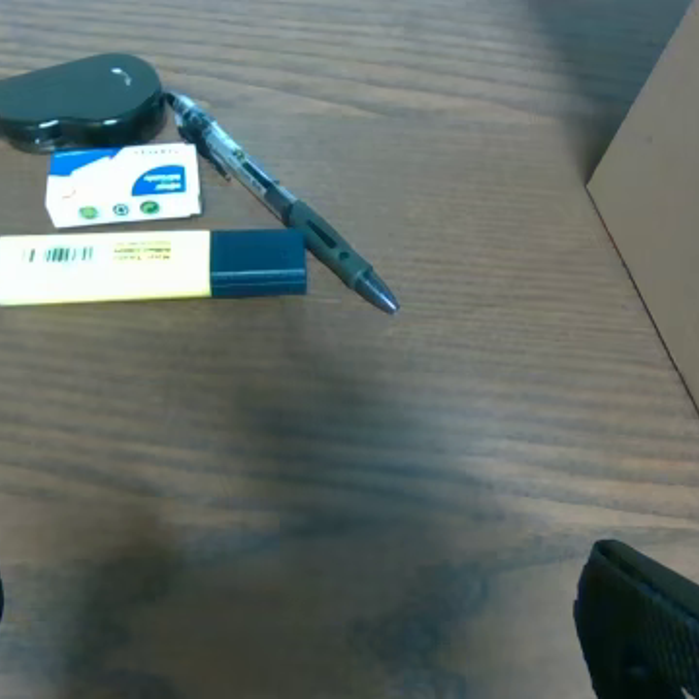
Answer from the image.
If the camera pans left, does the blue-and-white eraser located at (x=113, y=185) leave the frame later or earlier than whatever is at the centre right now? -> later
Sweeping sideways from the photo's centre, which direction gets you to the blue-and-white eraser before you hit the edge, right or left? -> left
